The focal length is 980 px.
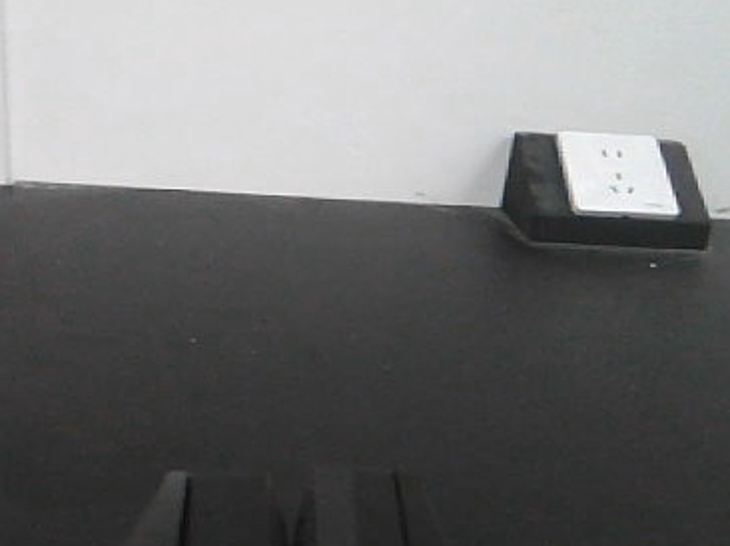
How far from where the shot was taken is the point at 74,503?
15.70 inches

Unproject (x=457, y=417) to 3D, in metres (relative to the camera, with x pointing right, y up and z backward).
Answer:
(0.047, -0.074, -0.505)

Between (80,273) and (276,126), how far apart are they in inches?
9.42

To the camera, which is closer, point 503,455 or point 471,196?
point 503,455

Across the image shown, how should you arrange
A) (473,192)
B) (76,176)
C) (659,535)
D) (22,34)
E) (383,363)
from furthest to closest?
(473,192) → (76,176) → (22,34) → (383,363) → (659,535)

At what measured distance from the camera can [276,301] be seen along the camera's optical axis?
2.022 ft

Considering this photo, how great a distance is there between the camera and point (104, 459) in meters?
0.432

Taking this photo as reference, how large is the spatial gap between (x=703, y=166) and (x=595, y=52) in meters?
0.145

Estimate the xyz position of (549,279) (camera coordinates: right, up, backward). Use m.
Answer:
(0.129, -0.005, -0.705)

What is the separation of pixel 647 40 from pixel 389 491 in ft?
2.523

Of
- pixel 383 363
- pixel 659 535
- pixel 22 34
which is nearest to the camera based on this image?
pixel 659 535

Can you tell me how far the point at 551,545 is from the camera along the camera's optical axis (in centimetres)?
41.5

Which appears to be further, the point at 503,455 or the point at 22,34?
the point at 22,34

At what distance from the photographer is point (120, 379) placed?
1.643 feet

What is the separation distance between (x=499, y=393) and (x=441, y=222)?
0.283 metres

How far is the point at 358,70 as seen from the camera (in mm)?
790

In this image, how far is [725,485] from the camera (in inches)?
18.81

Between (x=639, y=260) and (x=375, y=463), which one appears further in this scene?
(x=639, y=260)

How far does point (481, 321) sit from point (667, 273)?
0.640 ft

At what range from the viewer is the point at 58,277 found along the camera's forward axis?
2.004ft

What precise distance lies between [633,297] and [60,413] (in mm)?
406

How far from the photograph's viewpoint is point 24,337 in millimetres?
532

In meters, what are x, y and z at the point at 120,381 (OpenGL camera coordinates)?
(-0.126, -0.056, -0.498)
